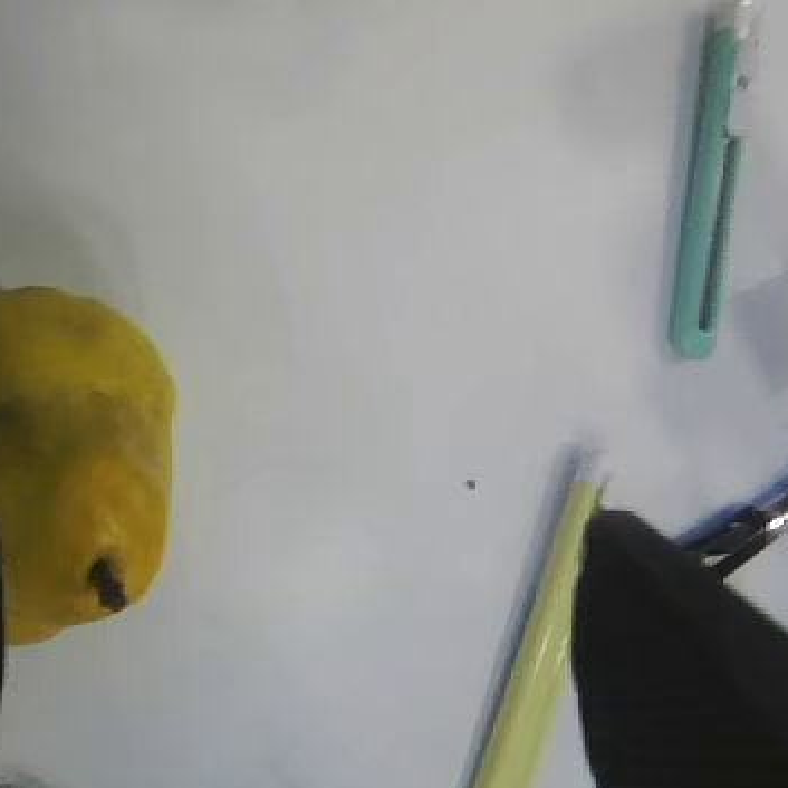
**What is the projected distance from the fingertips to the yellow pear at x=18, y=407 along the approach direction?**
~7.6 centimeters

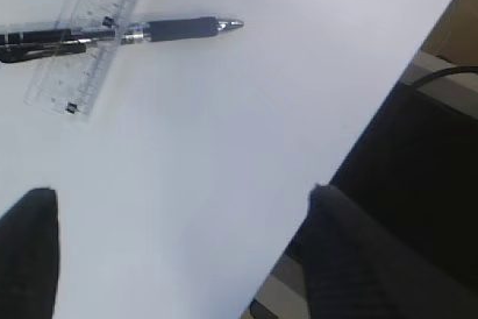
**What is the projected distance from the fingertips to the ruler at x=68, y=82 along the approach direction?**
~19.3 centimeters

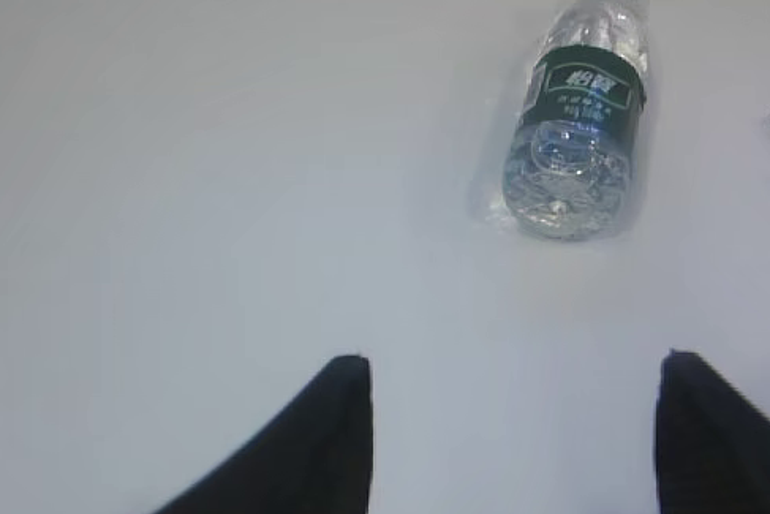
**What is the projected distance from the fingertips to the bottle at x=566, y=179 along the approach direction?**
~23.8 centimeters

